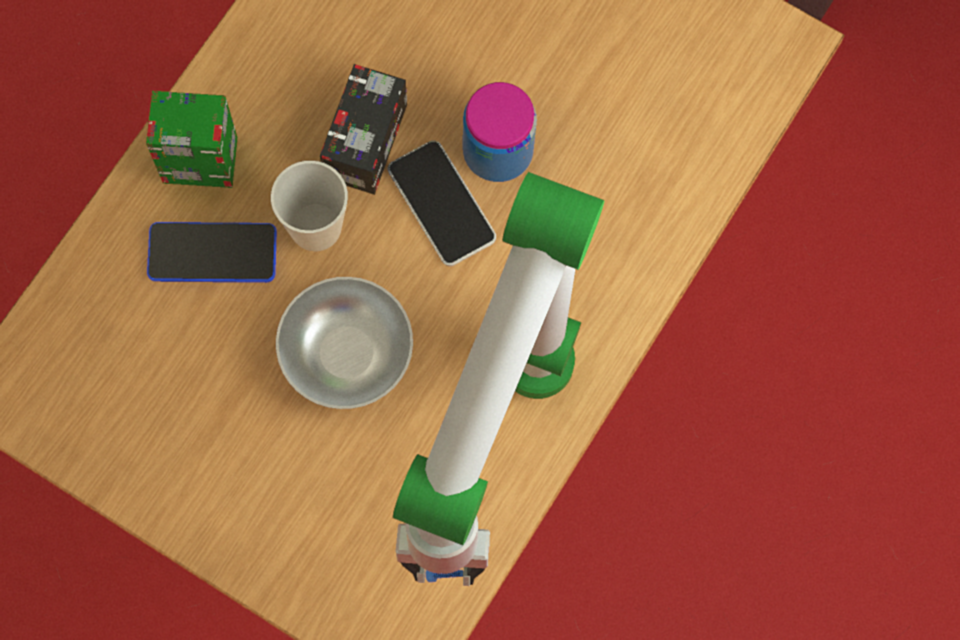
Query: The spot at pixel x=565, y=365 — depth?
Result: 219 centimetres
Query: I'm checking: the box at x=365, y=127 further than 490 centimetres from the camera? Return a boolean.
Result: false
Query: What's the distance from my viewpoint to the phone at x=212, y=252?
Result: 232 centimetres
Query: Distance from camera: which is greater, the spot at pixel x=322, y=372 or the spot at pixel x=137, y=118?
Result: the spot at pixel x=137, y=118
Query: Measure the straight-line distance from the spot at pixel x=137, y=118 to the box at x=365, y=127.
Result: 116 centimetres
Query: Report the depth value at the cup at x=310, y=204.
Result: 234 centimetres
